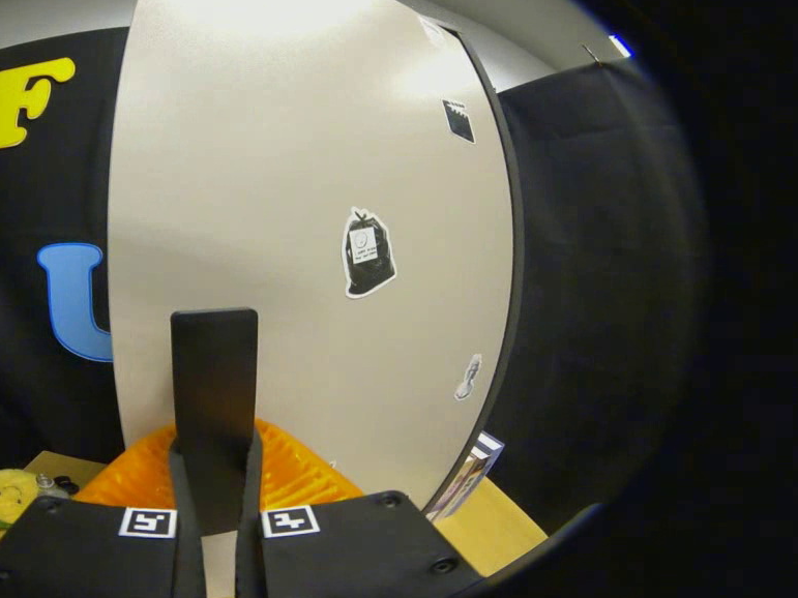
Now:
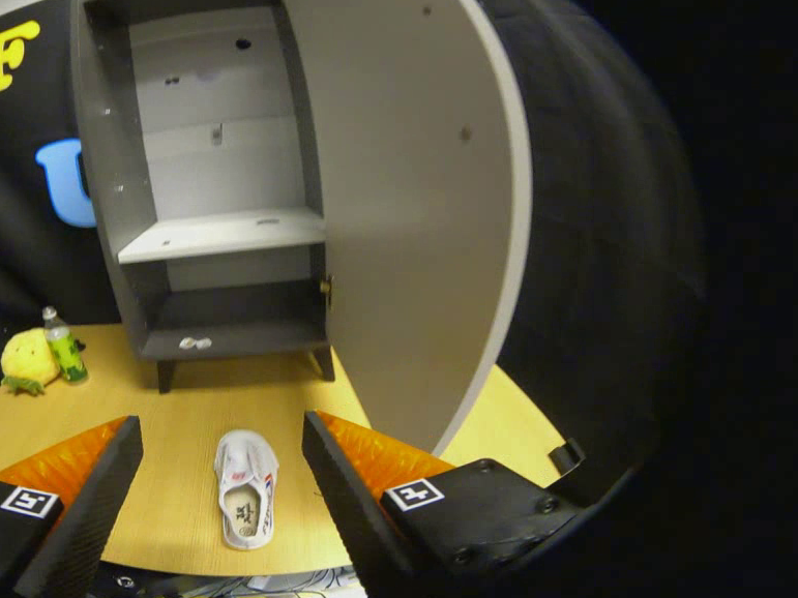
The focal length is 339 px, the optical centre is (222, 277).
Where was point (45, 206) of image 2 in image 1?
[40, 318]
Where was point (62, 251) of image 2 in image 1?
[52, 372]
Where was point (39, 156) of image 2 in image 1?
[43, 255]
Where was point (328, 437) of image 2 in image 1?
on the gripper
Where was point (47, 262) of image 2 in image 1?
[34, 382]
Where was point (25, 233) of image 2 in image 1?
[11, 343]
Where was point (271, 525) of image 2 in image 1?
out of view
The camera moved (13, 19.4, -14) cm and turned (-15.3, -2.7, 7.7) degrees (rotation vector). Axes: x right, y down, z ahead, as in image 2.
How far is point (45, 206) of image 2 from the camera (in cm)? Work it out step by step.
Same point in image 1: (40, 318)
Lens distortion: too large to triangulate
Depth ~ 82.7 cm
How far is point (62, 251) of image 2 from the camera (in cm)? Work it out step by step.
Same point in image 1: (52, 372)
Lens distortion: too large to triangulate
Depth ~ 86.9 cm
